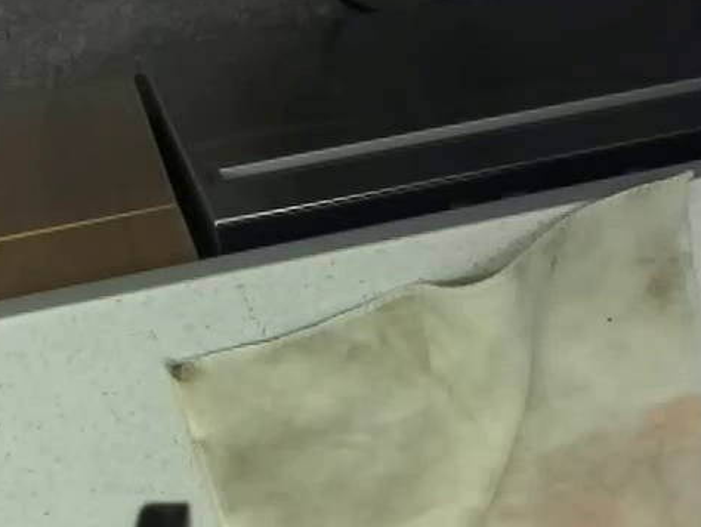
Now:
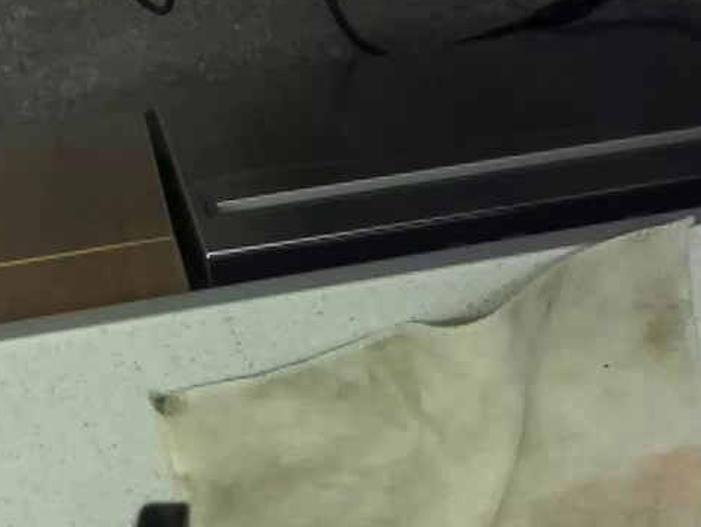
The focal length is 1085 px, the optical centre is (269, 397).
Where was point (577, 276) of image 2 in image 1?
[580, 232]
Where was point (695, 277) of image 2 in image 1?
[695, 230]
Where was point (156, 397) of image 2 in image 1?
[171, 364]
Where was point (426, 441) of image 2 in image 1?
[436, 399]
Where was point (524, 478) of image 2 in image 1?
[531, 432]
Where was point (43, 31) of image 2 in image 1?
out of view
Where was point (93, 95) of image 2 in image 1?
[81, 61]
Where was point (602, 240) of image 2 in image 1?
[604, 196]
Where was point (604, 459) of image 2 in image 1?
[608, 410]
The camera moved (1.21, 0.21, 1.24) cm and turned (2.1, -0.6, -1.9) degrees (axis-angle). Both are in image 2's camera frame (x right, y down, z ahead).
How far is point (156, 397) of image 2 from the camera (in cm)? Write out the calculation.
Same point in image 1: (171, 364)
Lens distortion: small
With the camera's turn undone = (171, 364) rotated by (-2.1, 0.6, 1.9) degrees = (183, 401)
Parallax in x = 183 - 156 = 27 px
Pixels from centre = 183 - 269 = -86 px
Depth = (focal length × move right - pixels from centre × move ahead) / parallax = (1085 × 1.21 - (-86) × 1.24) / 27 = (1312.85 - (-106.64)) / 27 = 1419.49 / 27 = 52.6 cm
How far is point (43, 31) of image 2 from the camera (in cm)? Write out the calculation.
Same point in image 1: out of view, so can't triangulate
Estimated depth ≈ 132.0 cm
